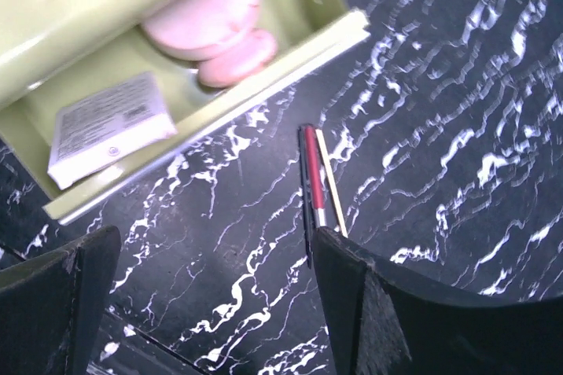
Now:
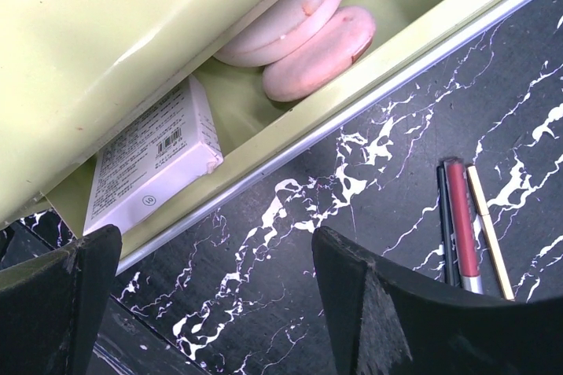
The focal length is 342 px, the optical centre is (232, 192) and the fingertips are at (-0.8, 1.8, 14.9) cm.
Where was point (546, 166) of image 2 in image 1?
[361, 132]
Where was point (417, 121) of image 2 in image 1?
[285, 96]
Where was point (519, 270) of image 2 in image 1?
[346, 204]
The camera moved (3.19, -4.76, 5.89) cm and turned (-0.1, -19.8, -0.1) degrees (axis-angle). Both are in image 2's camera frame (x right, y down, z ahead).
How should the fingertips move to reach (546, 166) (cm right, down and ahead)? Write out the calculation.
Same point in image 1: (361, 132)
Lens distortion: small
Corrected for the turn = (361, 132) rotated by (0.1, 19.8, 0.1) degrees = (524, 118)
Parallax in y = 118 − 166 = -48 px
Pixels from centre = 118 − 192 = -74 px
Depth = (focal length × move down − pixels from centre × move ahead) ÷ parallax = (342 × (-4.76) − (-74) × 5.89) ÷ (-48) = (-1627.92 − (-435.86)) ÷ (-48) = -1192.06 ÷ (-48) = 24.8 cm
Right of the camera ≈ 23.1 cm
Down from the camera ≈ -1.9 cm
From the fingertips = (right, down, depth) − fingertips = (23.1, -1.9, 24.8) − (-0.8, 1.8, 14.9) = (23.9, -3.7, 9.9) cm
Between the fingers? no
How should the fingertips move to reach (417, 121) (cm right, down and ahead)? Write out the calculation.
Same point in image 1: (285, 96)
Lens distortion: small
Corrected for the turn = (285, 96) rotated by (0.1, 19.8, 0.1) degrees = (419, 83)
Parallax in y = 83 − 121 = -38 px
Pixels from centre = 83 − 192 = -109 px
Depth = (focal length × move down − pixels from centre × move ahead) ÷ parallax = (342 × (-4.76) − (-109) × 5.89) ÷ (-38) = (-1627.92 − (-642.01)) ÷ (-38) = -985.91 ÷ (-38) = 25.9 cm
Right of the camera = (x − centre x) × depth ÷ focal length = (417 − 232) × 25.9 ÷ 342 = 14.0 cm
Down from the camera = (y − centre y) × depth ÷ focal length = (121 − 192) × 25.9 ÷ 342 = -5.4 cm
From the fingertips = (right, down, depth) − fingertips = (14.0, -5.4, 25.9) − (-0.8, 1.8, 14.9) = (14.8, -7.2, 11.0) cm
Between the fingers? no
